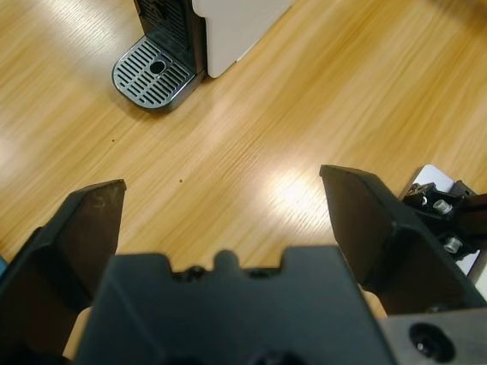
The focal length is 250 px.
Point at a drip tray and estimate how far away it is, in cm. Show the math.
Location: (150, 77)
Edges: (123, 55), (181, 101)
Apparent span = sqrt((181 - 123)^2 + (101 - 55)^2) = 74 px
Real span ≈ 8.9 cm
Depth = focal length * real span / apparent span = 250 * 8.9 / 74 = 30.1 cm
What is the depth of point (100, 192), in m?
0.10
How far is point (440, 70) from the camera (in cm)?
35.1
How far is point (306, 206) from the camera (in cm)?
31.0
